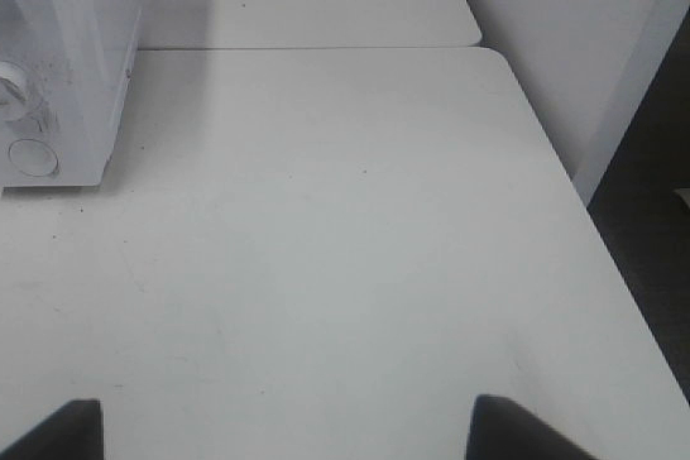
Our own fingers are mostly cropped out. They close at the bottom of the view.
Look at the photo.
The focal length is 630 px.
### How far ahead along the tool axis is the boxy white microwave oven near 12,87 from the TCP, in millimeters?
Approx. 349 mm

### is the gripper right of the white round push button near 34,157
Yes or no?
Yes

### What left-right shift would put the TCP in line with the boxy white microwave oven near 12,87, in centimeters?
Left by 17.7 cm

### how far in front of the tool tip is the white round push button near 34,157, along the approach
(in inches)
Approx. 15.6 in

